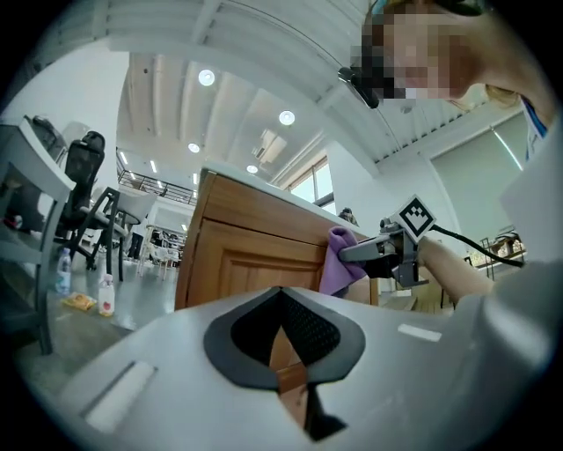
(1) How far does the point at x=392, y=225 lie from the point of view of this shot in feet? Format: JSON
Solution: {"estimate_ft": 0.7}
(2) How far off is the point at x=388, y=121 from whoever took this picture in feet? Format: JSON
Solution: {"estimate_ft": 5.3}
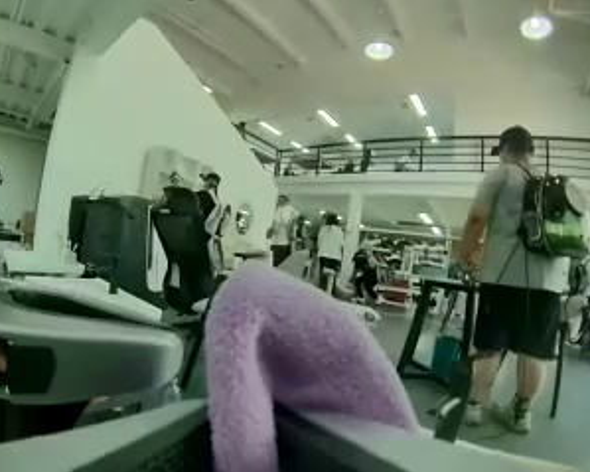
(3) How far does the point at x=178, y=42 lie from the point of view of this shot in feet? Format: JSON
Solution: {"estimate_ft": 17.3}
(4) How far off is the point at x=32, y=127 from whoever took this picture in feet? Format: JSON
Solution: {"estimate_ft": 12.4}
